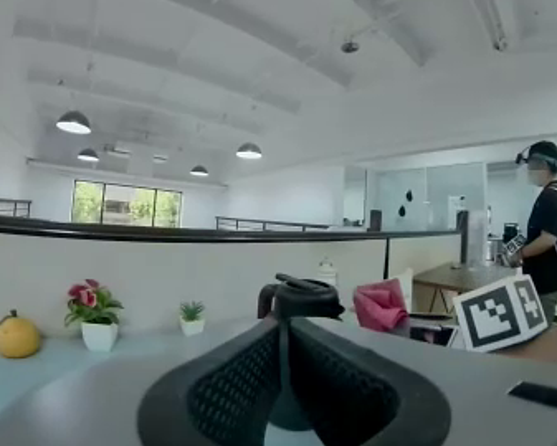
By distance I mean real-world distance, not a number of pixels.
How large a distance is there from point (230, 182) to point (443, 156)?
4673 millimetres

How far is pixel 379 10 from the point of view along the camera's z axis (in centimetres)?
224.3

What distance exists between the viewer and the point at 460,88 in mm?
2733

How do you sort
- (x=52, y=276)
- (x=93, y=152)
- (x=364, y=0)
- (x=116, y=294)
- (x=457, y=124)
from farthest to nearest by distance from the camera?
(x=93, y=152) → (x=457, y=124) → (x=364, y=0) → (x=116, y=294) → (x=52, y=276)

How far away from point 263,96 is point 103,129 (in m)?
3.67

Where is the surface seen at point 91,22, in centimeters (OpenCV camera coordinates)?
(-262.0, -271.2, 230.3)

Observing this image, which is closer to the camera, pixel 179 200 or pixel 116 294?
pixel 116 294

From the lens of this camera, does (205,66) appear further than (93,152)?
No

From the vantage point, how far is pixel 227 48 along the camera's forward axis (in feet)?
10.70

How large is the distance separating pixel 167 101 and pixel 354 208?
4483mm

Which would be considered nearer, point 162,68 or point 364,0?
point 364,0

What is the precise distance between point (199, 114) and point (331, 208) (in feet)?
11.17

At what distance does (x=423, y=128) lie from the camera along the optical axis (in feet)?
10.55

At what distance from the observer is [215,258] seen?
26.81 inches

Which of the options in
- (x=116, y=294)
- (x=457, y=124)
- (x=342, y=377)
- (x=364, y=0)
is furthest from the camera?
(x=457, y=124)

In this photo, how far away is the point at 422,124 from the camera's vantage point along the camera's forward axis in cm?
323.2

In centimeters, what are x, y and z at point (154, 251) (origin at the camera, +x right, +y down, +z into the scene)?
(-30.3, 7.5, 57.8)

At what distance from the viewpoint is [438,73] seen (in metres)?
2.93

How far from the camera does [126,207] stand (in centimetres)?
504.0

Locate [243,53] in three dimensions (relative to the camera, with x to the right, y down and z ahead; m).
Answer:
(-0.553, -2.665, 3.388)

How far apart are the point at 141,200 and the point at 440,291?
5.66 meters

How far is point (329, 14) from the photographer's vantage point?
250.4cm

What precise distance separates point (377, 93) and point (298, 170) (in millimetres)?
2320
